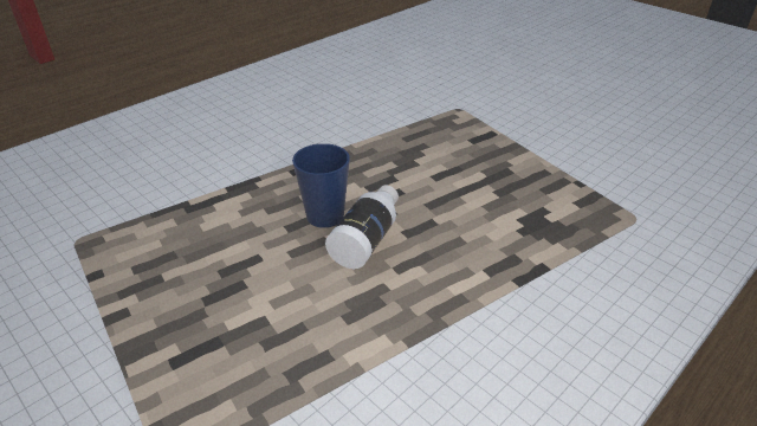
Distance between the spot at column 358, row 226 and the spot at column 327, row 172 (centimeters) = 12.9
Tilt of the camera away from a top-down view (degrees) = 52
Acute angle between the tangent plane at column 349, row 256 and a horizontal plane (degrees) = 90
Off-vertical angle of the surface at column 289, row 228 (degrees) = 90
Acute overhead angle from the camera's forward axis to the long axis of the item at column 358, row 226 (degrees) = 25
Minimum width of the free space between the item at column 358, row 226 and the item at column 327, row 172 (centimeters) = 1.7
